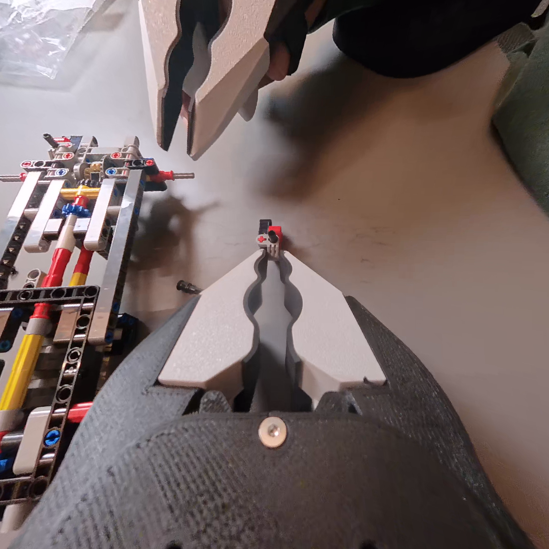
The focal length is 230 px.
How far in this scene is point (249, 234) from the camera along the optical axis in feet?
0.572

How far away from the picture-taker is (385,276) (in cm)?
15.0

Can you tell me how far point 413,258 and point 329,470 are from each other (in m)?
0.142

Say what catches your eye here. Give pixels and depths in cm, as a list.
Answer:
- grey tabletop (386, 237): 15.8 cm
- loose black pin (187, 287): 16.1 cm

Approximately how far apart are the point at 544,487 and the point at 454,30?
0.314 metres

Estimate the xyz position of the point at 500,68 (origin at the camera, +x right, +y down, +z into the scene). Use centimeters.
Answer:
(18.9, -17.2, 19.2)

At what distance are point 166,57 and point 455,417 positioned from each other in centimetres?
17.9

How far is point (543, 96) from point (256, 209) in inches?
7.66

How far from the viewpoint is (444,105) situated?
0.188 m

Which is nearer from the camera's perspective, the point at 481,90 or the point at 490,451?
the point at 490,451

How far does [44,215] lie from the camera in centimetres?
14.0

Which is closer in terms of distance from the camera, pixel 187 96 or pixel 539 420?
pixel 539 420

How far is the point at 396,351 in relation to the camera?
0.073m

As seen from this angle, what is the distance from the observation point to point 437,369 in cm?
12.8

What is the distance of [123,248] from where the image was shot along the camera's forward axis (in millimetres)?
135

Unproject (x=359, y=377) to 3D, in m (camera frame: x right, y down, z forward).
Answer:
(0.024, 0.029, 0.065)

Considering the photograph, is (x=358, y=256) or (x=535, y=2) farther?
(x=535, y=2)

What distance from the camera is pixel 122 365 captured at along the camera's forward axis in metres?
0.068
